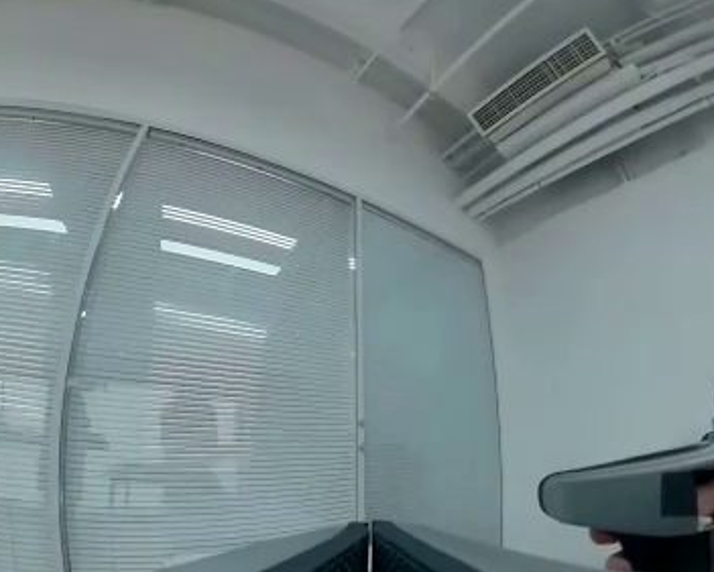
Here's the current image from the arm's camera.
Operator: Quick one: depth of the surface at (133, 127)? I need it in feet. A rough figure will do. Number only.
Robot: 4
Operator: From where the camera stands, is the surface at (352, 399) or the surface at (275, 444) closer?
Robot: surface at (275, 444)
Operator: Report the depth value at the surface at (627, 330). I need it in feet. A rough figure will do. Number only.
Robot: 4
